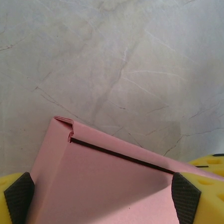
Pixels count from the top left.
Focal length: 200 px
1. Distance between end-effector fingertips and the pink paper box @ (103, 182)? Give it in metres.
Around 0.011 m
